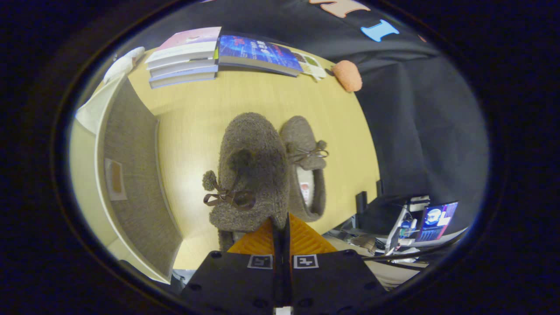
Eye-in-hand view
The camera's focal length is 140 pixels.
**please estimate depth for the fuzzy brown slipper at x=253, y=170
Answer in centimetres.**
11.6

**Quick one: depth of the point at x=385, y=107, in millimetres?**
792

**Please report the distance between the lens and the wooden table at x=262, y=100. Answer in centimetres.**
31.1

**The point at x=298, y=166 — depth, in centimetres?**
25.3

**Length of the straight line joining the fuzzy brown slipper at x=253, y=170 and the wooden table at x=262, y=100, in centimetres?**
26.6

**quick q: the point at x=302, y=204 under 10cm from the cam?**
no

